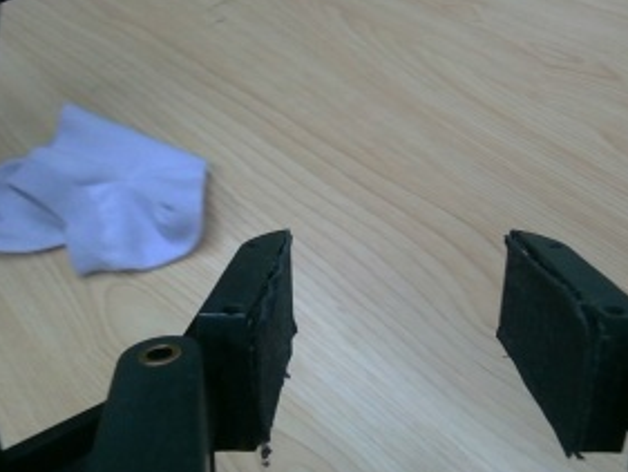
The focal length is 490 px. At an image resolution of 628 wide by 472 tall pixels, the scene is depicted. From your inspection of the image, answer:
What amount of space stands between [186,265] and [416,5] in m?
0.248

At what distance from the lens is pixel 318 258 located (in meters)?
0.227

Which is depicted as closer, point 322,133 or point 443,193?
point 443,193

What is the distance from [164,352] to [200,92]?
0.877ft

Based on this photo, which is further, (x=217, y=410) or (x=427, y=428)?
(x=427, y=428)

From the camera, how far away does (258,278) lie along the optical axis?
0.083 metres

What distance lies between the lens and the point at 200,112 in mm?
300

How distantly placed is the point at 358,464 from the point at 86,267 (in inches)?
6.02

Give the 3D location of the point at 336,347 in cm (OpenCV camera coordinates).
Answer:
(1.0, 4.6, 20.0)

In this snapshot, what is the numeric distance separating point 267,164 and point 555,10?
230 mm

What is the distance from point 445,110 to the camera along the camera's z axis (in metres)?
0.274

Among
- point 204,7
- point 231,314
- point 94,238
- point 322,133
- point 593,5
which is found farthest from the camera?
point 204,7

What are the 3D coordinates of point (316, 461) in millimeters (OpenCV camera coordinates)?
(1, 82, 175)

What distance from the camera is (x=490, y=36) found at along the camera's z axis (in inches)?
12.22

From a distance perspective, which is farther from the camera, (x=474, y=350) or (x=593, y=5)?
(x=593, y=5)

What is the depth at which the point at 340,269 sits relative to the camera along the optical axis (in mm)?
221

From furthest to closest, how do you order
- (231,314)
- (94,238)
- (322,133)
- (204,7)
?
(204,7)
(322,133)
(94,238)
(231,314)

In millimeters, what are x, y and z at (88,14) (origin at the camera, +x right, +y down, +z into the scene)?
(-172, -170, 387)

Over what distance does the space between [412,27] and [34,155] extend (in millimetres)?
241

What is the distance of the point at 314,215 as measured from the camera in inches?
9.54

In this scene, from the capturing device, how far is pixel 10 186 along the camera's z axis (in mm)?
256

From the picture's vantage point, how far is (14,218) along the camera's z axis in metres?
0.256

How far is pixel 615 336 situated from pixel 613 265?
16.4 cm
